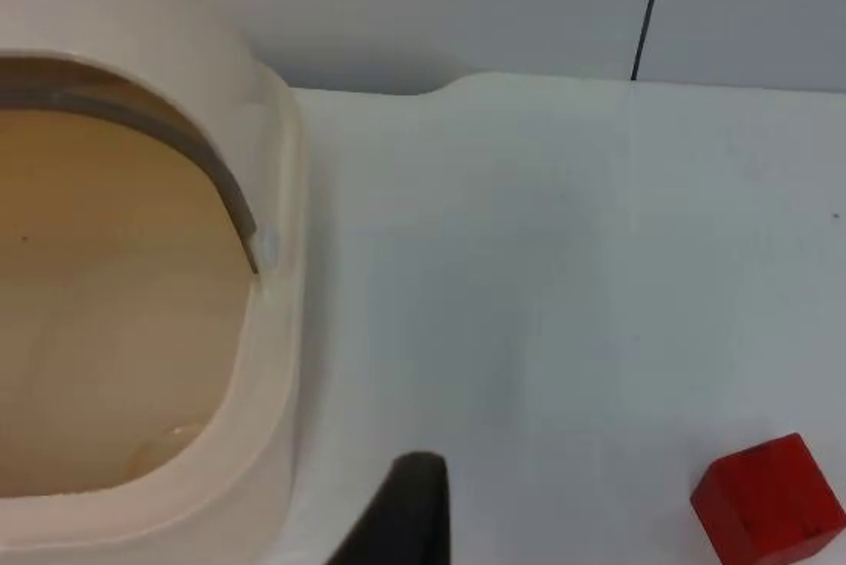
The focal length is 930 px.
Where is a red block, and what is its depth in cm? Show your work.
Pixel: (768, 507)
Edge pixels: (707, 536), (825, 477)
Apparent size = √((825 - 707)² + (536 - 477)²) = 132 px
Physical size ≈ 6.9 cm
Distance from the camera = focal length × physical size / apparent size = 930 × 6.9 / 132 = 48.6 cm
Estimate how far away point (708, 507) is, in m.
0.482
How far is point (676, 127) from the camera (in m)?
0.666
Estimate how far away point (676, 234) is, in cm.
60.9
